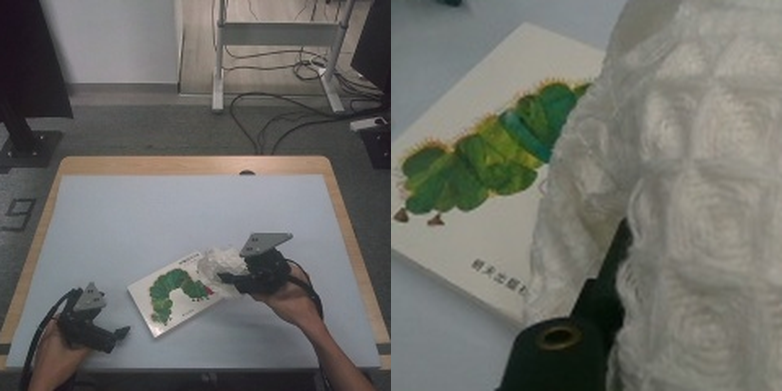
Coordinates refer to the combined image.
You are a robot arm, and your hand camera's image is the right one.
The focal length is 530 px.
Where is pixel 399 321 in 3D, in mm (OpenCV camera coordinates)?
(-69, 48, 221)

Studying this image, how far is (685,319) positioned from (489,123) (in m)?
0.196

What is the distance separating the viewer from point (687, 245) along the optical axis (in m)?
0.068

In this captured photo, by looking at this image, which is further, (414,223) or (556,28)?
(556,28)

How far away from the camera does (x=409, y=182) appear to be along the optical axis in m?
0.238

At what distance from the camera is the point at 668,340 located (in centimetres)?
6.7

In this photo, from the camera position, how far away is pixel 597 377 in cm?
6.8

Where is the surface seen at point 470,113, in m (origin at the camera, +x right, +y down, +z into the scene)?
(-0.049, -0.036, 0.255)

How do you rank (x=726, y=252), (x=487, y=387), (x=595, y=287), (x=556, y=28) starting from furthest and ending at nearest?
(x=556, y=28) → (x=487, y=387) → (x=595, y=287) → (x=726, y=252)

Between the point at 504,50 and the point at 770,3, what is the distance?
0.683 feet

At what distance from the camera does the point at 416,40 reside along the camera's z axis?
0.319 meters

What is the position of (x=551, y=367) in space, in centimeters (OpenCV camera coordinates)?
(-0.4, 2.3, 7.1)

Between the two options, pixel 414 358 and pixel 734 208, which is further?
pixel 414 358

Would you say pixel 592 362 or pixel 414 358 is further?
pixel 414 358

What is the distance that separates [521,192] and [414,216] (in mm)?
42

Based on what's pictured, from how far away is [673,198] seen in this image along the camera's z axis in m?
0.072

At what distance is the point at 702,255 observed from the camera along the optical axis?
0.220ft

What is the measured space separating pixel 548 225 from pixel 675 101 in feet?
0.163

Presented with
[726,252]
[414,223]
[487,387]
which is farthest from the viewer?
[414,223]

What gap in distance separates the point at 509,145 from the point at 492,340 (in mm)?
82

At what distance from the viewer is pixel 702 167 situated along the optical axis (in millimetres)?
71

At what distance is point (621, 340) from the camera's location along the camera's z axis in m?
0.074
